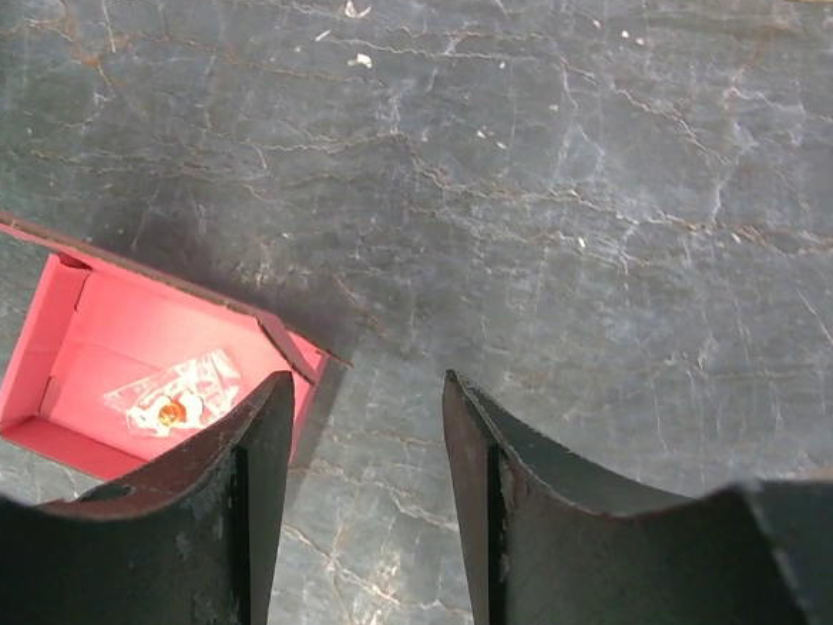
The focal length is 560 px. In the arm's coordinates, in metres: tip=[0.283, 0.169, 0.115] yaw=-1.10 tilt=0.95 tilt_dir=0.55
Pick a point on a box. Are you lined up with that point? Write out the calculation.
Box: pixel (110, 321)
Where the gripper would land, going straight down: (391, 370)
Gap right in the image ≈ -0.133 m
Gap up in the image ≈ 0.024 m
Image right, in the arm's axes = (cos(yaw), sin(yaw)) = (cos(-1.10), sin(-1.10)) = (0.454, -0.891)
Image up, in the arm's axes = (-sin(yaw), cos(yaw)) = (0.891, 0.454)
Move = gap right × image right + gap up × image up = -0.133 × (0.454, -0.891) + 0.024 × (0.891, 0.454) = (-0.039, 0.129) m
Target = tip + move = (0.283, 0.169) + (-0.039, 0.129) = (0.244, 0.298) m
Distance to move = √((-0.039)² + 0.129²) = 0.135 m
Lined up (within 0.02 m)? 0.135 ≥ 0.02, so no
